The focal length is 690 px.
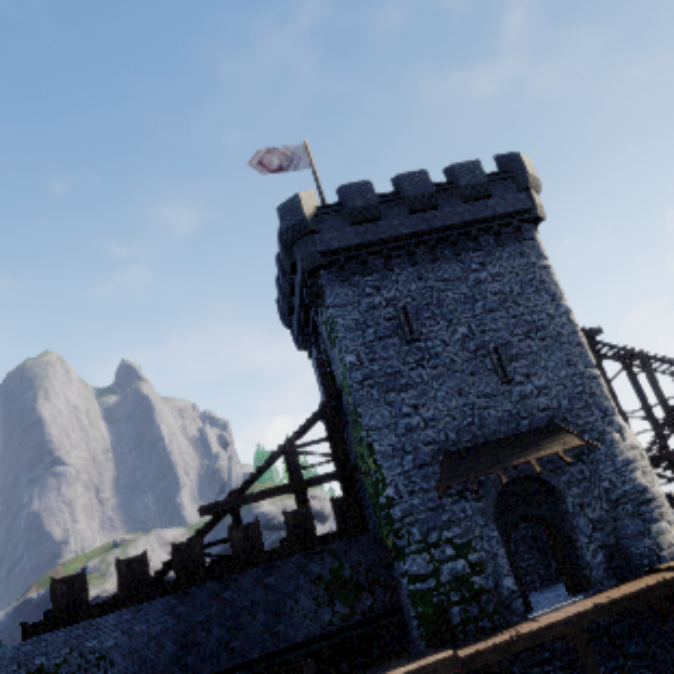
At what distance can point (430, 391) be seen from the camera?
27.0 meters

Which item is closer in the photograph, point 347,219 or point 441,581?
point 441,581

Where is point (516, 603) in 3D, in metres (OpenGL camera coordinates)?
(6.09, -8.55, -24.67)

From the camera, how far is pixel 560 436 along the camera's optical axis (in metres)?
26.4

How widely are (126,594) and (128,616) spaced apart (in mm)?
1209

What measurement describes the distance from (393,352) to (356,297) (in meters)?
2.64

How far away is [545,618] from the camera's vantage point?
23.2 m

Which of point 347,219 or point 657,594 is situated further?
point 347,219

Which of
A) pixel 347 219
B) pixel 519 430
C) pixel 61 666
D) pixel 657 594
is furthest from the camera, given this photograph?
pixel 347 219

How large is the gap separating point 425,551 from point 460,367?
6.66 meters

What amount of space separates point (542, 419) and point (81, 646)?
17.4 meters

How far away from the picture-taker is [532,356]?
27.8m

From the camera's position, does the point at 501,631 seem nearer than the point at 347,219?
Yes

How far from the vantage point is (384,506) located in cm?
2581

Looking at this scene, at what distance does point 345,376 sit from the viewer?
89.6ft

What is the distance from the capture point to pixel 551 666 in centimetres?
2386

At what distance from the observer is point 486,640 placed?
904 inches

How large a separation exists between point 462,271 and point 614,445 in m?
8.76

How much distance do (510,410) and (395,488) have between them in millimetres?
5302

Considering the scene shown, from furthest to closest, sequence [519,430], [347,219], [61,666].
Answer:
[347,219] → [519,430] → [61,666]

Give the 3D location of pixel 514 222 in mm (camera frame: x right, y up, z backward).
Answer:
(7829, 5080, -29365)

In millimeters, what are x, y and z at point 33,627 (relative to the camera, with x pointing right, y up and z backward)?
(-9823, -9185, -25649)

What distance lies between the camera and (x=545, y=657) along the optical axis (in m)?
23.9
